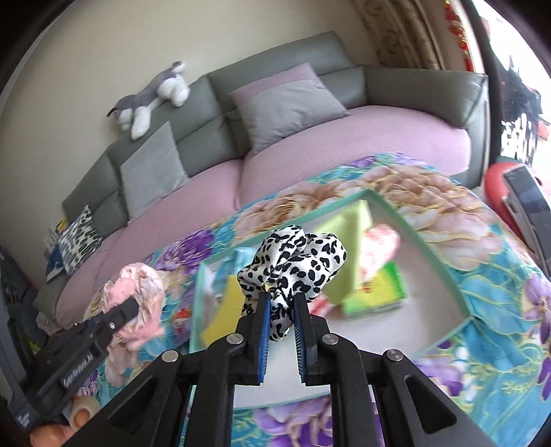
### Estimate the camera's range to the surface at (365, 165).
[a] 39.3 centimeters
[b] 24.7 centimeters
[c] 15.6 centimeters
a

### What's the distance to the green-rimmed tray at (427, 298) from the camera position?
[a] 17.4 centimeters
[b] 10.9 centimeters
a

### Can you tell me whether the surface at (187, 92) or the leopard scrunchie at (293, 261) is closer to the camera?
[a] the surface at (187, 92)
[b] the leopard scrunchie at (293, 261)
b

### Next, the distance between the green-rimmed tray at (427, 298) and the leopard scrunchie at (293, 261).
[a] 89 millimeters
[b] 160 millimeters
b

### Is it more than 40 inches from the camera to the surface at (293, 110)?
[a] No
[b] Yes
a

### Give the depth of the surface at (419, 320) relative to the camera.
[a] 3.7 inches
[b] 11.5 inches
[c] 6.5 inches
c

